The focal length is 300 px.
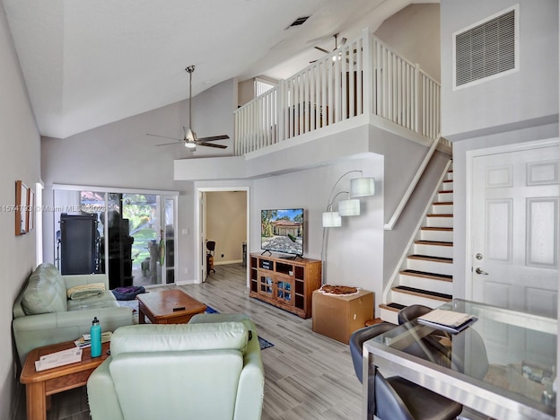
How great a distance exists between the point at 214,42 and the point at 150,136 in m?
3.57

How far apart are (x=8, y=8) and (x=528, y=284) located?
14.6 ft

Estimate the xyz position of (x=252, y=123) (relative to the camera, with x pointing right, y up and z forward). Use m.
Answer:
(-0.55, 1.74, 5.92)

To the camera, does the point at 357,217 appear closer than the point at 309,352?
No

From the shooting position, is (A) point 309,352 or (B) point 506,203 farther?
(A) point 309,352

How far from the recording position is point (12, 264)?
91.6 inches

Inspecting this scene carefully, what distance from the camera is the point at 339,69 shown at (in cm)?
399

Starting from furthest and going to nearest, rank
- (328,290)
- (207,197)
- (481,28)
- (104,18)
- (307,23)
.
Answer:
(207,197)
(307,23)
(328,290)
(481,28)
(104,18)

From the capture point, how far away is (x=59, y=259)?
17.2ft

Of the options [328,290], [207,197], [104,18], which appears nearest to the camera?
[104,18]

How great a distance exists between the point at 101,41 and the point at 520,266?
4.14 m

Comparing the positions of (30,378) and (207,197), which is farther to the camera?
(207,197)

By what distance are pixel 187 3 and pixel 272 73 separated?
210 inches

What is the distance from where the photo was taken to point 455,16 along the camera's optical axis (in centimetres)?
294

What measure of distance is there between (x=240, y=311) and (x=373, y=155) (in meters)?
3.14

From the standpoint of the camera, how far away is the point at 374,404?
1462 millimetres

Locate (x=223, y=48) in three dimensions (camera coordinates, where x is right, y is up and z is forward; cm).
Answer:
(-73, 212, 385)

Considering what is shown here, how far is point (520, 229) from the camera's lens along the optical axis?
2735mm

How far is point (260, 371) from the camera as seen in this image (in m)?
1.70

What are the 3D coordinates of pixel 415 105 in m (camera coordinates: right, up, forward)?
(2.01, 1.56, 4.41)

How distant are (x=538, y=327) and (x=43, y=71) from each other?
4.27 metres

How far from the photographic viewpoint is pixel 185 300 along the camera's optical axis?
3.68 m

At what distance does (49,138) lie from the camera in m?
5.39
